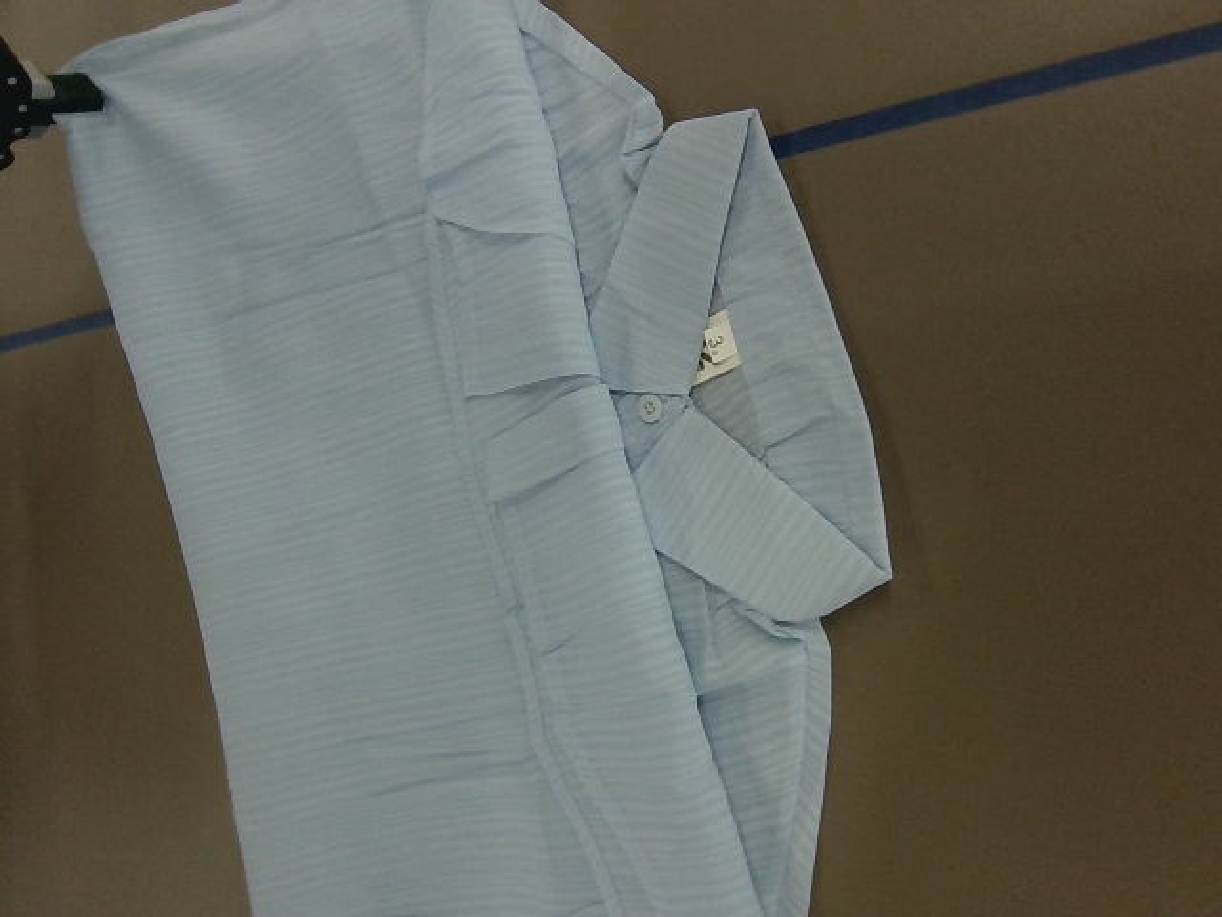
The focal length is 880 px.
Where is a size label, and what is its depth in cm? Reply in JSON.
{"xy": [718, 354], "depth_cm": 37.2}
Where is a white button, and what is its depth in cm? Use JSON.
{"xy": [646, 405], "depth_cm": 38.7}
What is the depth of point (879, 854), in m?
0.34
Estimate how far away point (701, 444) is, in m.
0.37
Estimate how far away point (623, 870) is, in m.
0.36
